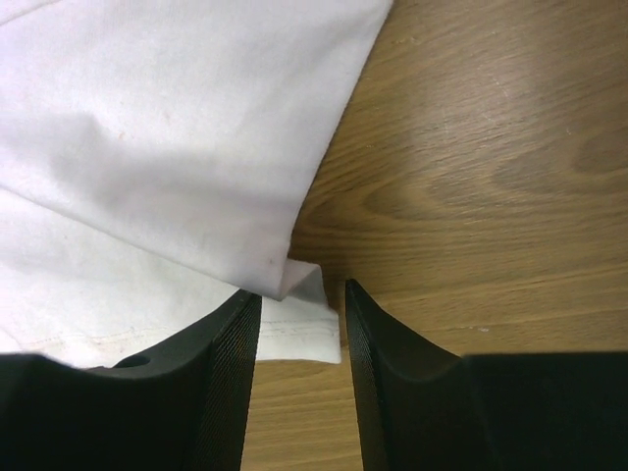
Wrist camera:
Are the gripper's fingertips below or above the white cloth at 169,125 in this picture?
below

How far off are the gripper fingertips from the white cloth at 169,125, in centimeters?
~7.4 centimeters

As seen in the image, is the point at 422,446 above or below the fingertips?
below

